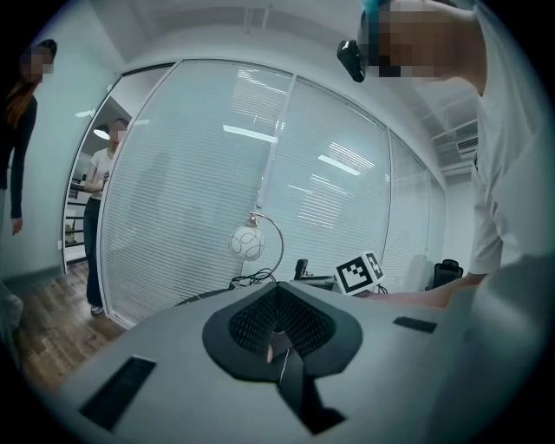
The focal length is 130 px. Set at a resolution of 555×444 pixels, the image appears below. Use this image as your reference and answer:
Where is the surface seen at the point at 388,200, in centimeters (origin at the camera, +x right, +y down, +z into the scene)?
(99.3, -17.8, 94.8)

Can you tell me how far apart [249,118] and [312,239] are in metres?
0.882

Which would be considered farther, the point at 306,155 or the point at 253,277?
the point at 306,155

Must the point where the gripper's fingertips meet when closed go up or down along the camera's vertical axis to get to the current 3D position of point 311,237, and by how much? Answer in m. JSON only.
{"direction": "down", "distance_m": 0.049}

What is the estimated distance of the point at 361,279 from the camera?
0.647 ft

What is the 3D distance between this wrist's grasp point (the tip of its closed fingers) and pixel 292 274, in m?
0.721

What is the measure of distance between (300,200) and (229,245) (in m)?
0.506

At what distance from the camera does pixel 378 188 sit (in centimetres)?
91.9

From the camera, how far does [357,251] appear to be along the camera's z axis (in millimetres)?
868

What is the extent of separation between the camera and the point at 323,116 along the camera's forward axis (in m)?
0.819

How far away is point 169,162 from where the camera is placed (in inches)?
24.30

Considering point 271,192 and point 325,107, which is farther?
point 325,107

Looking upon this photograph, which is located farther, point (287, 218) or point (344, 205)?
point (344, 205)

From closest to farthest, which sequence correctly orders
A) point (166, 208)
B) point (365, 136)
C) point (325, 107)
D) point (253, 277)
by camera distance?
point (253, 277) < point (166, 208) < point (325, 107) < point (365, 136)

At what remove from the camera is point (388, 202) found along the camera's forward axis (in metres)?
0.947

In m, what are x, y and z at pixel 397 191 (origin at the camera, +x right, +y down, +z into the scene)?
(1.163, -0.285, 0.983)

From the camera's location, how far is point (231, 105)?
0.683 m

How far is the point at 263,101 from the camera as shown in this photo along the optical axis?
726 millimetres

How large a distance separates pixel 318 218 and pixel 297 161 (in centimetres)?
38.4

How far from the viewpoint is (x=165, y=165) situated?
0.612m

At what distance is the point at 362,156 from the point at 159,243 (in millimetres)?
1544

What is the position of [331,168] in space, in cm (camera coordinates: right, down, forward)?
(37.4, -35.7, 82.3)

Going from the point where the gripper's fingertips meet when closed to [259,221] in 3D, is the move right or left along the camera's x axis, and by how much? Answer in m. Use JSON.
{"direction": "left", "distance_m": 0.105}

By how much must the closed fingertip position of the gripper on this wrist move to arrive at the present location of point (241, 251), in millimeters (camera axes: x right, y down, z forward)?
(-124, 49, 303)

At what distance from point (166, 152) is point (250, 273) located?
90.6cm

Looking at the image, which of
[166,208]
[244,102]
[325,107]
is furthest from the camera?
[325,107]

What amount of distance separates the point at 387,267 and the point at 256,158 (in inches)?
54.85
